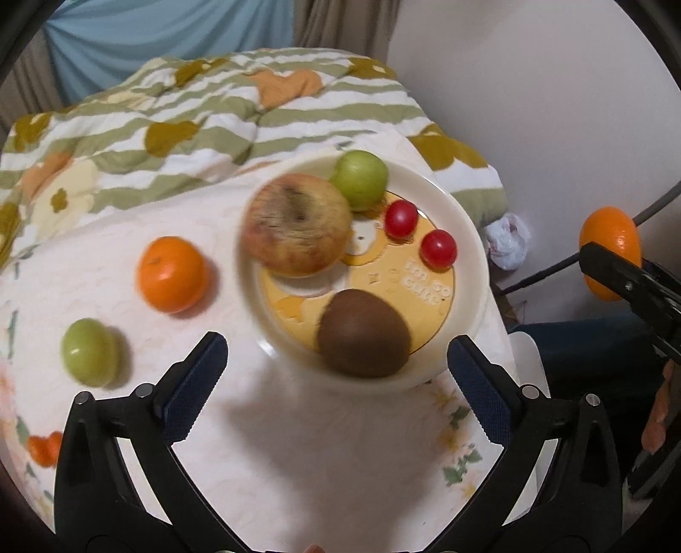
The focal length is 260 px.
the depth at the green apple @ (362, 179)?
approximately 7.6 inches

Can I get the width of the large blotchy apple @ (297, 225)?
approximately 2.7 inches

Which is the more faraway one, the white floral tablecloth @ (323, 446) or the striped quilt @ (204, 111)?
the striped quilt

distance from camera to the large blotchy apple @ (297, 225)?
approximately 6.0 inches

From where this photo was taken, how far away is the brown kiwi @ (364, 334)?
approximately 5.7 inches

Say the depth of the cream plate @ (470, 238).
approximately 8.1 inches

